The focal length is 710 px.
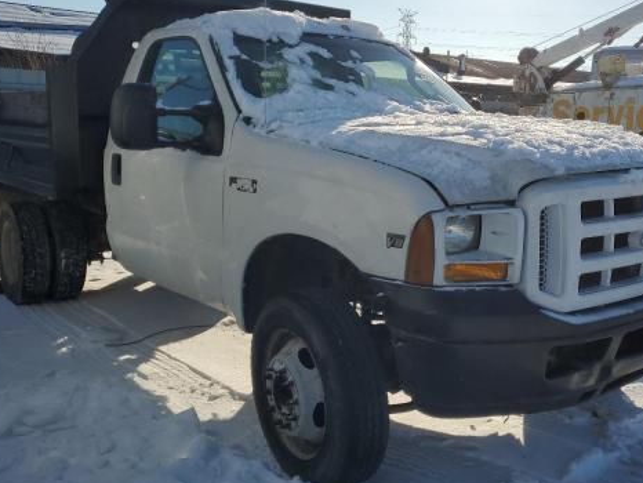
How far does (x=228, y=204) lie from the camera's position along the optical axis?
3.46 metres

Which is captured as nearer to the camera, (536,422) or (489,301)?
(489,301)

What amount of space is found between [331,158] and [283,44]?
1.37m

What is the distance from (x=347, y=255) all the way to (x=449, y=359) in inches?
22.5

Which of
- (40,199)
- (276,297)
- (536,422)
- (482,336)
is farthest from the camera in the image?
(40,199)

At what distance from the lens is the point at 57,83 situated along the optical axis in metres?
4.94

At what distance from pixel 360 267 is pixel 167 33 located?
2.28 m

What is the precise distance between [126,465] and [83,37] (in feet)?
10.3

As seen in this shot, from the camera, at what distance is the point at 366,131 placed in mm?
3029

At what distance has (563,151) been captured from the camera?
8.93ft

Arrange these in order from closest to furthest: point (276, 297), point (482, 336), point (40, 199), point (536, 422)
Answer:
1. point (482, 336)
2. point (276, 297)
3. point (536, 422)
4. point (40, 199)

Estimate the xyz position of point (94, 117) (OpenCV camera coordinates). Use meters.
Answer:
(-1.57, -0.85, 4.87)

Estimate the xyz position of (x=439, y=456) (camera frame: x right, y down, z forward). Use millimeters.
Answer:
(544, 987, 3281)

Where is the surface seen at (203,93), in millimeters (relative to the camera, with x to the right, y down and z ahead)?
(-645, -812, 3844)

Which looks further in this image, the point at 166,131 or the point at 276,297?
the point at 166,131

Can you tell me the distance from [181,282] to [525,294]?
2130mm

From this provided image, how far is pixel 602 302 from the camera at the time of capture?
2643 millimetres

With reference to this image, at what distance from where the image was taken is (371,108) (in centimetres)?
376

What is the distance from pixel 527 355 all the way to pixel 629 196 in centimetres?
79

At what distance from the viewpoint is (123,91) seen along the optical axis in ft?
11.0

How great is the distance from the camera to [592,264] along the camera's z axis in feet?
8.47

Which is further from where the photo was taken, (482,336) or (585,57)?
(585,57)

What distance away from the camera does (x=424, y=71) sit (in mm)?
4627
